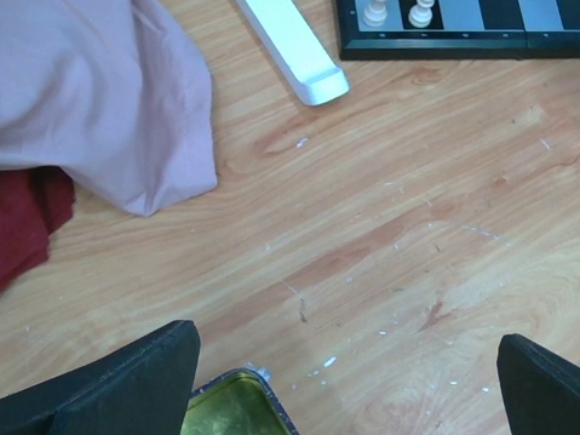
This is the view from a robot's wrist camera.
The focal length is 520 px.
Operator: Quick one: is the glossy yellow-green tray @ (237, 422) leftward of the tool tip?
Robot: yes
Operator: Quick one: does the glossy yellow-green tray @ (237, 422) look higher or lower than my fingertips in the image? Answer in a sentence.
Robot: The glossy yellow-green tray @ (237, 422) is lower in the image.
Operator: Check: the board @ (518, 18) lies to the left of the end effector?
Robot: no
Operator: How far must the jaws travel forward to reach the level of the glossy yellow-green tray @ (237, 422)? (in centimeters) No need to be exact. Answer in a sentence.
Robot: Measured along the approach axis, the fingertips are short of the glossy yellow-green tray @ (237, 422) by 5cm.
